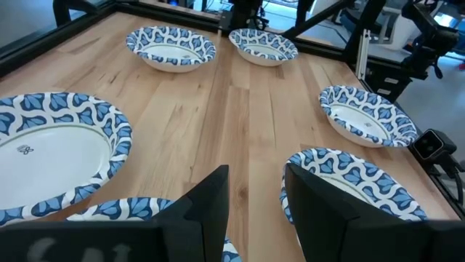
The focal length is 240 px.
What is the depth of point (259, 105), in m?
0.463
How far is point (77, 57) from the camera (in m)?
0.459
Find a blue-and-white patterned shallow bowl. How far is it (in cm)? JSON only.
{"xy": [367, 119], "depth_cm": 50.2}
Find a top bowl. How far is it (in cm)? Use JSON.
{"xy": [270, 44], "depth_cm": 67.5}
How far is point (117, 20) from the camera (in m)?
0.633
